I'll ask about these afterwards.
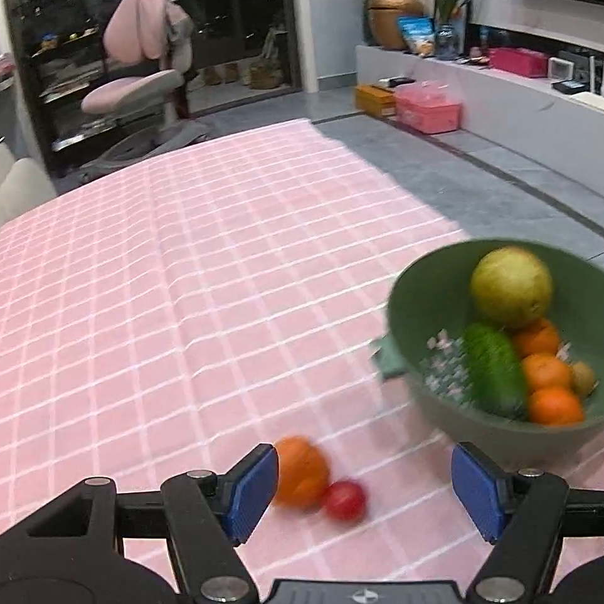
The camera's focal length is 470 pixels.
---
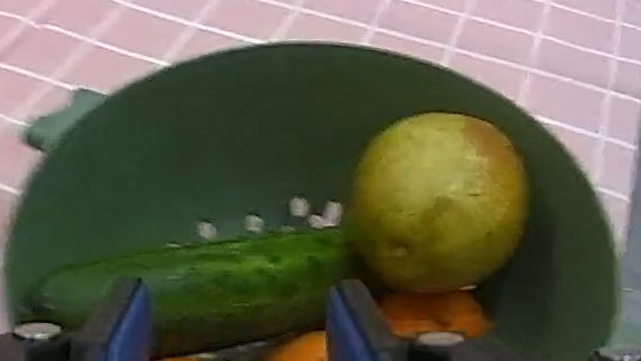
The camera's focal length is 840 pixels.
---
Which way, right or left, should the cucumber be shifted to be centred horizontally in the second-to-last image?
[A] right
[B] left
B
